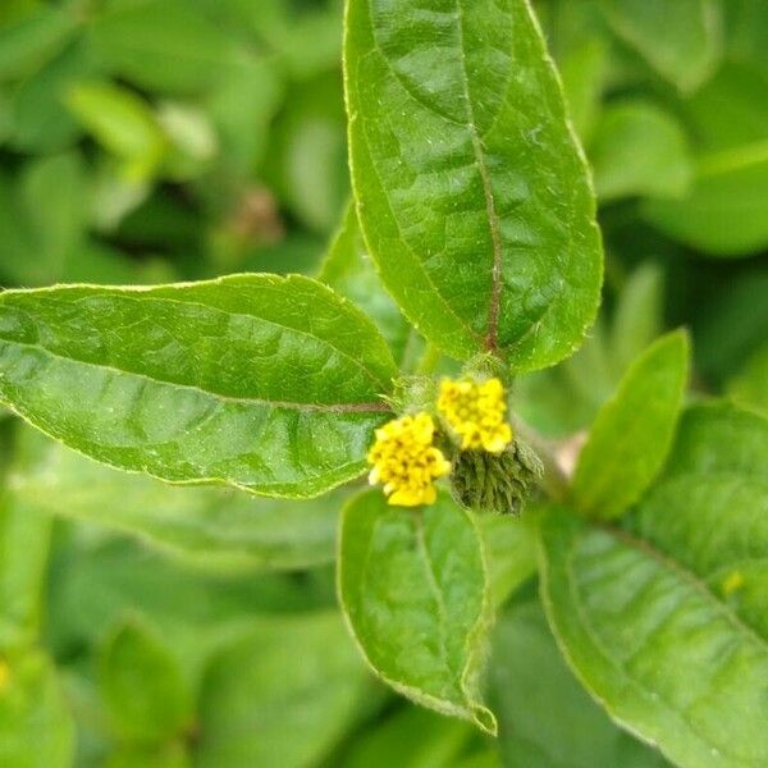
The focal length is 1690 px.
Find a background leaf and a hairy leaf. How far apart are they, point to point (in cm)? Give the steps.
Background leaf: at (632, 432), depth: about 18.9 cm
Hairy leaf: at (417, 600), depth: about 17.0 cm
Offset across the image: about 2.9 cm
Depth offset = 18.9 - 17.0 = 1.9 cm
Straight-line distance = sqrt(offset across the image^2 + depth offset^2) = sqrt(2.9^2 + 1.9^2) = 3.5 cm
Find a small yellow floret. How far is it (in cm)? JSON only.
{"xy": [407, 461], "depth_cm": 16.0}
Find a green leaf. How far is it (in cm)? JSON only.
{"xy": [179, 512], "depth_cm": 21.0}
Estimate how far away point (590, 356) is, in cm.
25.4
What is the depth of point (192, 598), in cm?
27.6
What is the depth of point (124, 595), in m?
0.277
